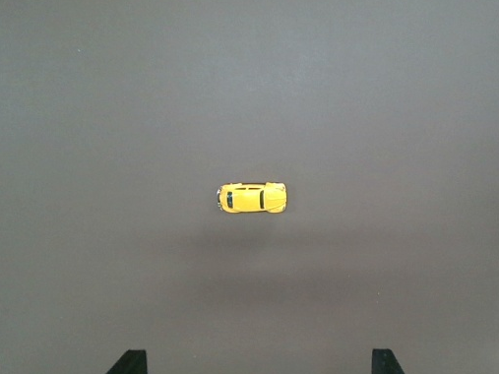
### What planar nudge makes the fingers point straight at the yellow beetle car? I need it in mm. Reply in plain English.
Roughly 64 mm to the left and 46 mm up.

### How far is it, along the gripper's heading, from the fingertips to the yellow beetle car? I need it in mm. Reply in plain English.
Around 430 mm forward.

